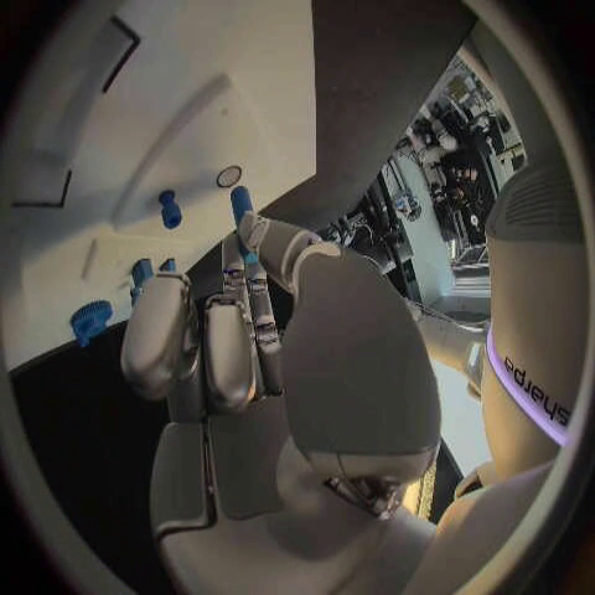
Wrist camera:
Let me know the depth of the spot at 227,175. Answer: 116 millimetres
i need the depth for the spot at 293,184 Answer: 202 millimetres
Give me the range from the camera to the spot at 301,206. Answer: 297 millimetres
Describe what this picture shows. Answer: A wide, round-framed view shows a grey robotic hand holding a blue cylindrical piece over a white surface with other blue parts, with part of a robot arm and a cluttered area in the background.
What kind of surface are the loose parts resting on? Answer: They are resting on a flat white surface with some black markings on it.
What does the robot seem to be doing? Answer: It seems to be picking up or placing a small part with its fingers.
